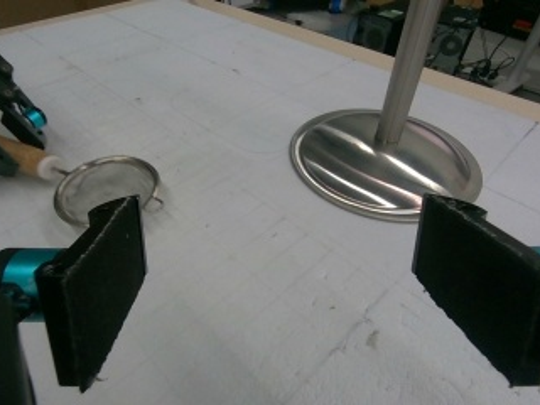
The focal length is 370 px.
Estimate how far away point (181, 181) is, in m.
0.281
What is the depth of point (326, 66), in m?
0.430
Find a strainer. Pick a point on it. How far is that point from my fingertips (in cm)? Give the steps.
Where the fingertips would meet: pixel (269, 223), depth ≈ 11.2 cm
Strainer: pixel (107, 186), depth ≈ 27.1 cm
Ahead = object depth − fingertip depth = 27.1 − 11.2 = 15.9 cm
Right of the fingertips ≈ -10.7 cm
Down from the fingertips ≈ -1.8 cm
Total distance = √(ahead² + right² + down²) = √(15.9² + (-10.7)² + (-1.8)²) = 19.2 cm
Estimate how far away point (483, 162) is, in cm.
29.2
